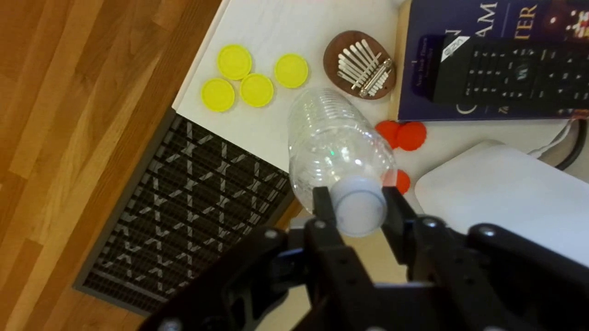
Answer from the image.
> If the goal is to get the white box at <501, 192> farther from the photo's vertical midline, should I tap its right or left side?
left
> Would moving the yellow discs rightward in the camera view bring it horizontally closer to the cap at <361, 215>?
yes
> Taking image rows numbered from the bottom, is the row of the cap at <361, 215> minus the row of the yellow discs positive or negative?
negative
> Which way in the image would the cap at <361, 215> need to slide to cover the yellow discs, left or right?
left
